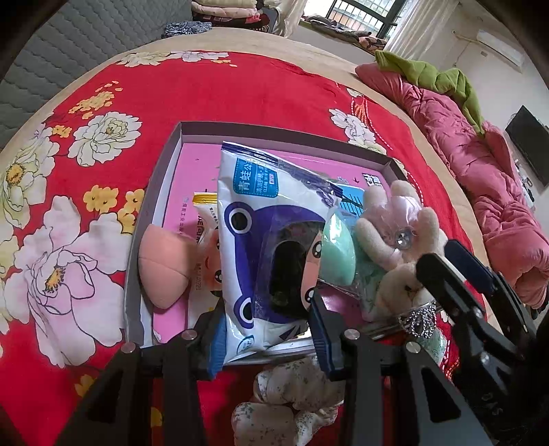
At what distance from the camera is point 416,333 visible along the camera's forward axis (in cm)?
10.5

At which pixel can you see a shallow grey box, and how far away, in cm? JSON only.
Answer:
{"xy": [274, 132], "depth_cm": 22.5}

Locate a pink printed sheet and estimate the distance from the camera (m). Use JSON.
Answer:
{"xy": [192, 164], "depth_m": 0.196}

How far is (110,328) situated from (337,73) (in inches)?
39.29

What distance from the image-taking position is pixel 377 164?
27.8 cm

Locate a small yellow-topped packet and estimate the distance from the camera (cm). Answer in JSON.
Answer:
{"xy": [203, 219], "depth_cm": 14.4}

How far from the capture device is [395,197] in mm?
138

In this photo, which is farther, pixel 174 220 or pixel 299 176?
pixel 174 220

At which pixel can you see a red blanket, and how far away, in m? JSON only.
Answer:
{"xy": [205, 92], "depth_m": 0.268}

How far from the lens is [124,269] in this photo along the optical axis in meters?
0.126

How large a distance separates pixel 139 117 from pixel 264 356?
11.85 inches

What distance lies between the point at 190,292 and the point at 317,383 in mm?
93

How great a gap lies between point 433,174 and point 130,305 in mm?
590

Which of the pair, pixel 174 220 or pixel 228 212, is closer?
pixel 228 212

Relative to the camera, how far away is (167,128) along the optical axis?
208 mm

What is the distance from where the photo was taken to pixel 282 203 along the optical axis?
0.095 metres

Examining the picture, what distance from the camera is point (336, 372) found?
0.208 feet

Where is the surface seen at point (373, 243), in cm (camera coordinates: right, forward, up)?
(7.3, 13.9, -0.2)

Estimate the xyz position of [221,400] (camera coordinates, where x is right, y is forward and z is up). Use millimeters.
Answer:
(-33, 106, -105)

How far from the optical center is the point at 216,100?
264mm

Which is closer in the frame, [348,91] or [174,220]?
[174,220]
